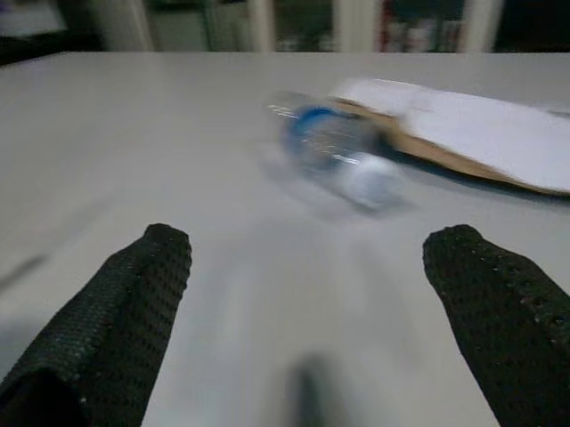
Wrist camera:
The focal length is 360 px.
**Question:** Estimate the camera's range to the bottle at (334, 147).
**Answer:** Estimated at 270 mm.

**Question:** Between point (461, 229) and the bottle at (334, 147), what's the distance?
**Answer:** 185 mm

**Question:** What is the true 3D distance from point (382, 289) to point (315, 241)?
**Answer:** 56 mm

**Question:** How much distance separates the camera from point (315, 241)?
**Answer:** Roughly 223 mm.

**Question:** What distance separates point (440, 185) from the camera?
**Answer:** Somewhere near 266 mm.

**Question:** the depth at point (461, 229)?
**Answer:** Estimated at 92 mm.

